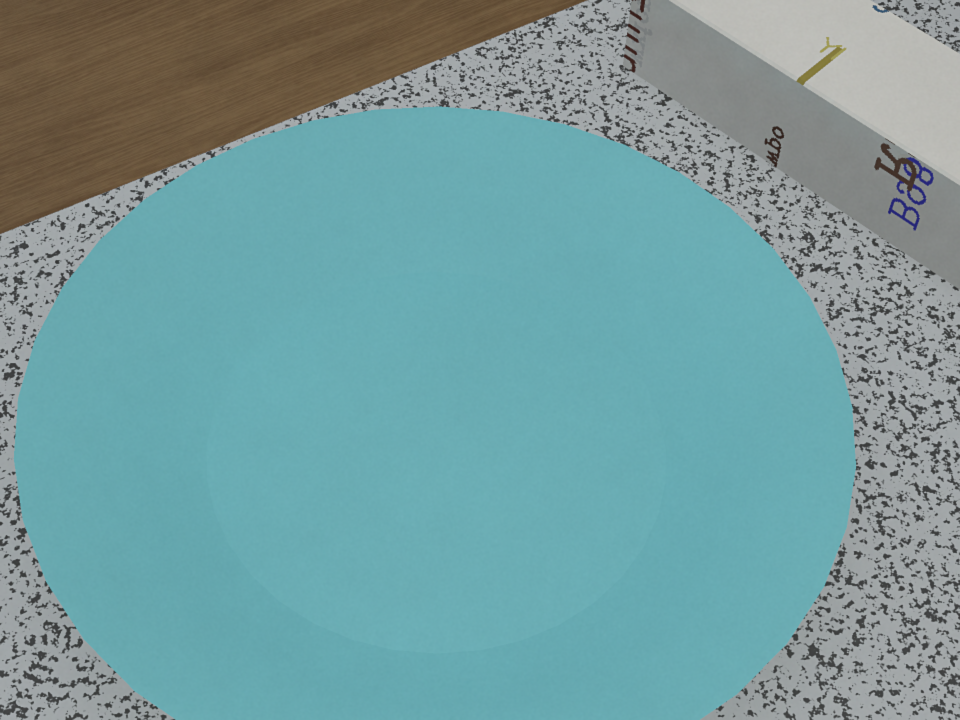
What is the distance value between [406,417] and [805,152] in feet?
0.46

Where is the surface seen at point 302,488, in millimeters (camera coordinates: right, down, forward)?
(-44, 32, 436)

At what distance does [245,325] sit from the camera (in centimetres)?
46.4

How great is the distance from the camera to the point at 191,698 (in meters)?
0.38

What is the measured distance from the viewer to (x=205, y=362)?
1.494 feet

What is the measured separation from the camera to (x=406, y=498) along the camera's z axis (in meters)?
0.44

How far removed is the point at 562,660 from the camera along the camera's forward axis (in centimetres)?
40.6

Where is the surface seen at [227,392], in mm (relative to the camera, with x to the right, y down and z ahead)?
(-65, 8, 453)

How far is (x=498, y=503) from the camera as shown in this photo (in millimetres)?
436

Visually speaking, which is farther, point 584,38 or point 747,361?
point 584,38

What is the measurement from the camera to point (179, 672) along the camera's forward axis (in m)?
0.39

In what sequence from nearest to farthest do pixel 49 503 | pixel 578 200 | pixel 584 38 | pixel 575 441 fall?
pixel 49 503
pixel 575 441
pixel 578 200
pixel 584 38

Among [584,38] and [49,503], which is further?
[584,38]

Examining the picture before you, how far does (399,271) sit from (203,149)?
40.94 inches

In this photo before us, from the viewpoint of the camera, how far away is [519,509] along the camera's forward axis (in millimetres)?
435

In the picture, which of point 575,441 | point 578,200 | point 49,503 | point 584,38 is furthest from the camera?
point 584,38

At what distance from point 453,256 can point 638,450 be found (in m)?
0.08

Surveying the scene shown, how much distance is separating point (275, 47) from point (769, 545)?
3.994ft

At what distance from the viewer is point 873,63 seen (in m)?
0.49

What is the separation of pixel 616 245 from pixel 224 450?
11.9cm

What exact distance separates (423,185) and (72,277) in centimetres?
9.9

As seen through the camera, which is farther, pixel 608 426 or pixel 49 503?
pixel 608 426

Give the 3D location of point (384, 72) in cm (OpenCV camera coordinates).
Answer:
(-8.4, -25.1, 154.9)
